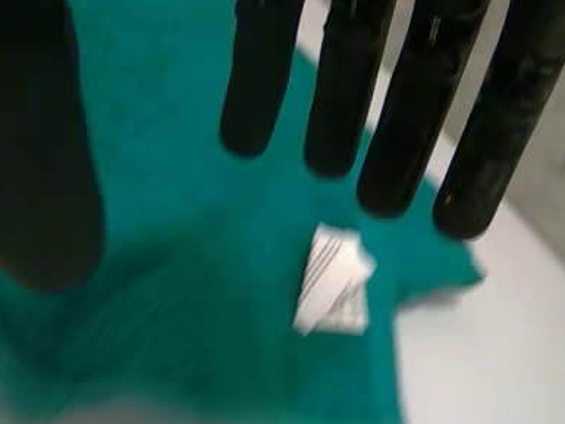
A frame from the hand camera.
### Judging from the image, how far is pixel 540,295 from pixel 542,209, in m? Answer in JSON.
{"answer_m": 0.140}

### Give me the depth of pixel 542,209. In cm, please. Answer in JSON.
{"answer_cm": 61.9}

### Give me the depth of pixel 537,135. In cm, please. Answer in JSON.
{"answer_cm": 61.3}

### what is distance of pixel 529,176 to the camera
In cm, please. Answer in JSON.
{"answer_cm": 62.2}

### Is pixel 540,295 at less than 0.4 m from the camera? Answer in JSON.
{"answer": false}

